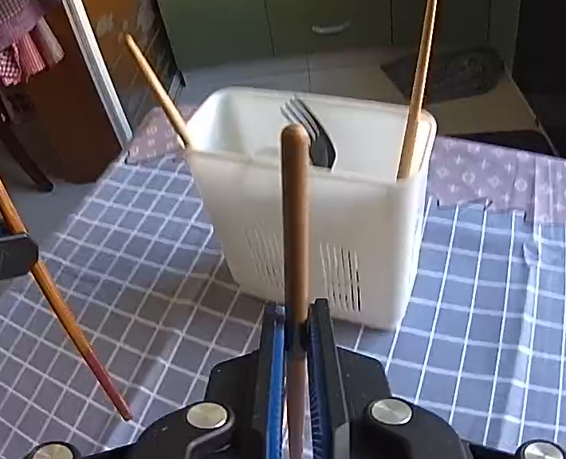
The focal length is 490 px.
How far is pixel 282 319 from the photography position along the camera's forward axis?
0.392 feet

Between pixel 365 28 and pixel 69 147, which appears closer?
pixel 69 147

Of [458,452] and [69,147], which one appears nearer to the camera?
[458,452]

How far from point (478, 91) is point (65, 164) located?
1.52m

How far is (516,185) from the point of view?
427mm

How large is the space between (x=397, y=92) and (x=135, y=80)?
0.94 metres

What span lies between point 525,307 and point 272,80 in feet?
5.58

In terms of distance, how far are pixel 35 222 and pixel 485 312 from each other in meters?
1.60

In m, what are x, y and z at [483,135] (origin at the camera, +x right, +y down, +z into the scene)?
(0.667, -0.306, 1.519)

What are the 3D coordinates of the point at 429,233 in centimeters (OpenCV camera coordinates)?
(12.5, 0.4, 40.8)

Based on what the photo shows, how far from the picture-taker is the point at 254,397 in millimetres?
90

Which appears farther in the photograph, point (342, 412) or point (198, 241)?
point (198, 241)

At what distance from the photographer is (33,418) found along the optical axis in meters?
0.34

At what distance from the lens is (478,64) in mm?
1741

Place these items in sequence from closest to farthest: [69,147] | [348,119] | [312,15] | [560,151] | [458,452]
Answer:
1. [458,452]
2. [348,119]
3. [560,151]
4. [69,147]
5. [312,15]

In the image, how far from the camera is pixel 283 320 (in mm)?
120

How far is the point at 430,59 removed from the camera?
1.81 metres

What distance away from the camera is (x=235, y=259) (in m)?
0.36

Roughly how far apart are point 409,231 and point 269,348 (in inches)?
7.04

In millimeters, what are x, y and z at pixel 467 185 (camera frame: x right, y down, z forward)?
(173, -40, 438)

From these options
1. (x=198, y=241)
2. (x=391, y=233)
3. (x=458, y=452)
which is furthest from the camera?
(x=198, y=241)

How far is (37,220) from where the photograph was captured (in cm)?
158.5

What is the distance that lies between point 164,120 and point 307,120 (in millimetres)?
333
